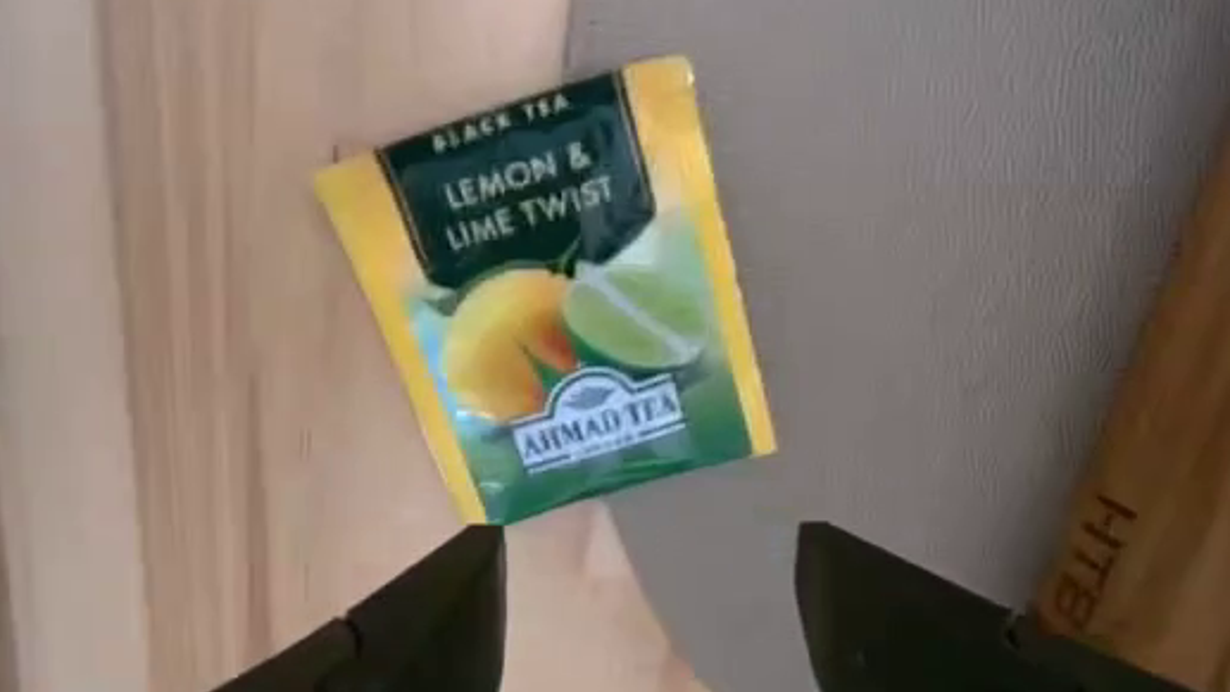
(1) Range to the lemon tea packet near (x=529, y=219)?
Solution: 131 millimetres.
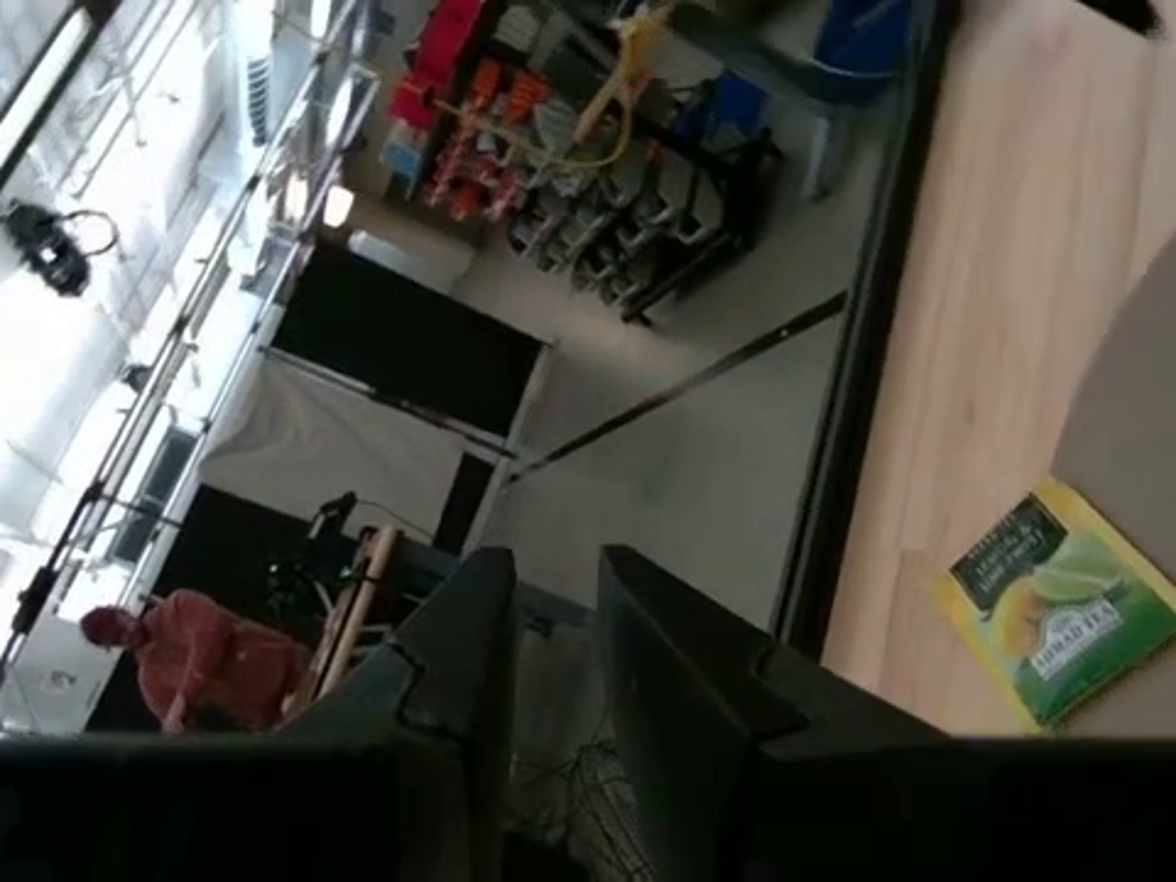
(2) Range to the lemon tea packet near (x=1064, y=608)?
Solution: 268 millimetres.
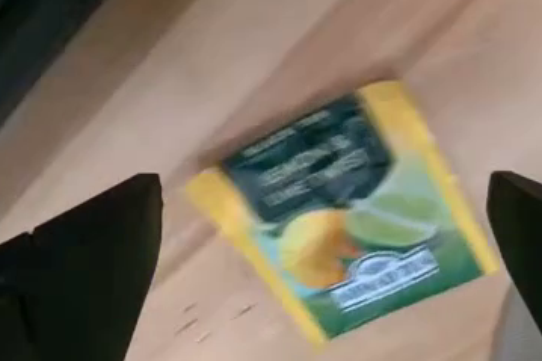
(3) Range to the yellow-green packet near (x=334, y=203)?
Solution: 140 millimetres.
